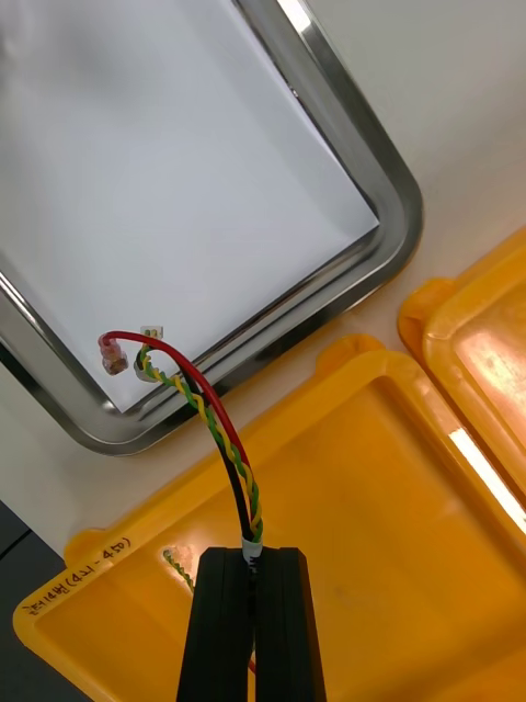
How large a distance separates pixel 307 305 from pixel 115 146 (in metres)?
0.148

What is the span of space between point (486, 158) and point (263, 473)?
0.252 metres

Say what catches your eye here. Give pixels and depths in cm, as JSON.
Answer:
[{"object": "tray", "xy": [397, 203], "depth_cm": 24.0}]

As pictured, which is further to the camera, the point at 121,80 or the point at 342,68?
the point at 121,80

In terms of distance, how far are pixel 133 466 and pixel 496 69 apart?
345 millimetres

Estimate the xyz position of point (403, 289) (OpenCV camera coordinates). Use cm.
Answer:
(9.8, -4.0, 28.1)

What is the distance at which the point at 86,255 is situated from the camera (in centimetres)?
27.3

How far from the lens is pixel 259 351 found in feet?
0.857

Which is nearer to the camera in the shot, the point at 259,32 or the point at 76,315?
the point at 259,32

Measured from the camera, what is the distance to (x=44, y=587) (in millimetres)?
268

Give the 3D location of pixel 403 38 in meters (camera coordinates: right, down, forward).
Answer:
(0.085, -0.176, 0.242)

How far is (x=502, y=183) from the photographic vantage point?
26.3cm

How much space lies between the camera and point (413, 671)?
37.0 centimetres

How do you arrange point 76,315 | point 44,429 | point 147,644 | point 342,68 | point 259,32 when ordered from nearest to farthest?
1. point 342,68
2. point 259,32
3. point 76,315
4. point 44,429
5. point 147,644

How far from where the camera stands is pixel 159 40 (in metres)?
0.240

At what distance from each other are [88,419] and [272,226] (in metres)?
0.171

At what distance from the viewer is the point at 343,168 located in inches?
10.10

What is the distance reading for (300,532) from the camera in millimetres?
330
